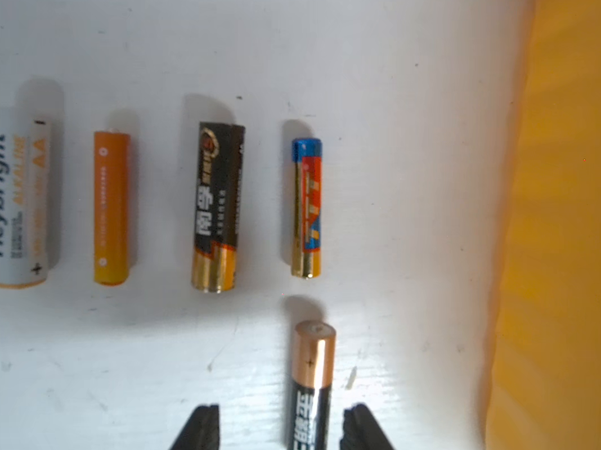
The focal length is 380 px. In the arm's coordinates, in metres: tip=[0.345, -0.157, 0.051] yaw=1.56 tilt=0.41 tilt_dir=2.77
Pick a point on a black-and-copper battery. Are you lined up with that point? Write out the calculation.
Black-and-copper battery: at (309, 400)
Spot straight below the gripper: (268, 350)
Gap right in the image: about 0.012 m
Gap up in the image: about -0.011 m
Image right, in the arm's axes = (cos(yaw), sin(yaw)) = (cos(1.56), sin(1.56)) = (0.011, 1.000)
Image up, in the arm's axes = (-sin(yaw), cos(yaw)) = (-1.000, 0.011)
Move = gap right * image right + gap up * image up = 0.012 * (0.011, 1.000) + (-0.011) * (-1.000, 0.011) = (0.011, 0.012) m
New position = tip + move = (0.345, -0.157) + (0.011, 0.012) = (0.356, -0.145) m
Length of the move = sqrt(0.011^2 + 0.012^2) = 0.016 m
Lined up (within 0.02 m)? 0.016 < 0.02, so yes
